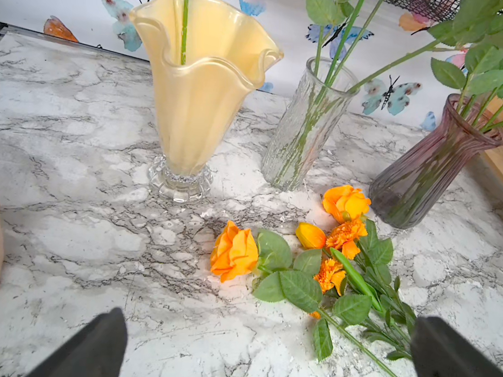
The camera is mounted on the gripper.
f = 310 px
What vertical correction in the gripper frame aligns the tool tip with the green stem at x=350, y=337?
The up/down offset of the green stem at x=350, y=337 from the tool axis, in gripper coordinates, is 0.266 meters down.
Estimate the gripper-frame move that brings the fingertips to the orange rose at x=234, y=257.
The TCP reaches the orange rose at x=234, y=257 after a tool-frame translation of 0.038 meters to the left, 0.172 meters down and 0.206 meters forward.
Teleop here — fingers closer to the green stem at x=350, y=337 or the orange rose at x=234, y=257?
The fingertips lie closer to one of the green stem at x=350, y=337 and the orange rose at x=234, y=257: the orange rose.
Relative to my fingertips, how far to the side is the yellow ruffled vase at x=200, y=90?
Compared with the fingertips, the yellow ruffled vase at x=200, y=90 sits off to the side by 0.062 meters to the left.
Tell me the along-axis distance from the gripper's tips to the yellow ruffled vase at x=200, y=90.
Along the tool axis, the yellow ruffled vase at x=200, y=90 sits beyond the tool tip by 0.217 meters.
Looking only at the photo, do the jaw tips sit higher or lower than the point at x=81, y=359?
In the photo, the jaw tips appear higher than the point at x=81, y=359.
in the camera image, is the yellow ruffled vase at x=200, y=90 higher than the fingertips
Yes.
